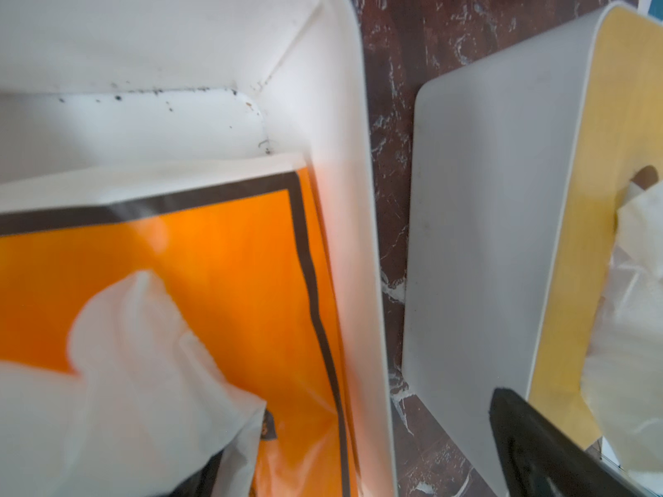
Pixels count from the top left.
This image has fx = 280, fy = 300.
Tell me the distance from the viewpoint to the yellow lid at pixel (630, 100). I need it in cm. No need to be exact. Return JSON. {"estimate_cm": 11}
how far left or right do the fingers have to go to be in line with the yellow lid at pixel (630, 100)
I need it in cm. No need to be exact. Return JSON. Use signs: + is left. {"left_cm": -10}
